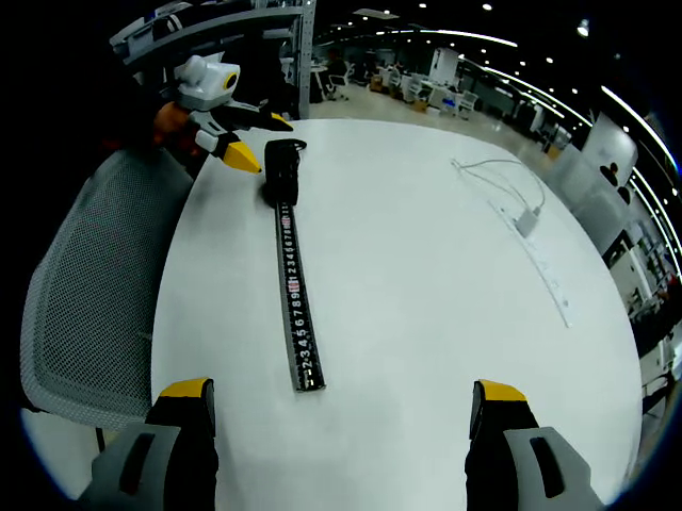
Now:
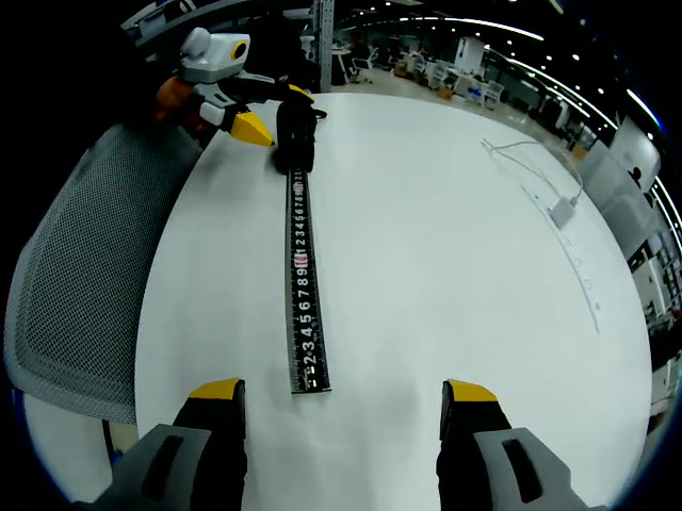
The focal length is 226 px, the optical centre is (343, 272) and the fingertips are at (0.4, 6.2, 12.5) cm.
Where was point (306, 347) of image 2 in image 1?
[303, 355]
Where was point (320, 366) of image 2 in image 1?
[316, 369]
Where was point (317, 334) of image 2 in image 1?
[311, 344]
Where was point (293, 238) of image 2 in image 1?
[286, 268]
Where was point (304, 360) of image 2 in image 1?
[302, 365]
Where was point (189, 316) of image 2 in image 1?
[198, 336]
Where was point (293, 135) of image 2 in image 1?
[280, 174]
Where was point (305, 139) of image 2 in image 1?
[290, 177]
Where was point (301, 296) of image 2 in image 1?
[296, 315]
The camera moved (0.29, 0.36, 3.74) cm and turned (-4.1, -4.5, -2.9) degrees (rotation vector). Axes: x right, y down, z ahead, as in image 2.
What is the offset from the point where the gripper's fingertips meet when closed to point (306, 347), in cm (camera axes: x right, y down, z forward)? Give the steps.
Match in image 1: (303, 355)
Lens distortion: too large to triangulate
Estimated depth ≈ 14.2 cm
Right of the camera ≈ -2.4 cm
Down from the camera ≈ 5.0 cm
Offset = (right, down, depth) - fingertips = (-2.4, 5.0, 14.2) - (0.4, 6.2, 12.5) = (-2.8, -1.2, 1.7) cm
Would closing now pinch that exact spot? no
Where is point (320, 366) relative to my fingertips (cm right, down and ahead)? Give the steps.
Match in image 1: (316, 369)
Lens distortion: too large to triangulate
Estimated depth ≈ 13.7 cm
Right of the camera ≈ -1.4 cm
Down from the camera ≈ 6.1 cm
Offset = (right, down, depth) - fingertips = (-1.4, 6.1, 13.7) - (0.4, 6.2, 12.5) = (-1.8, -0.1, 1.2) cm
Would closing now pinch that exact spot? maybe
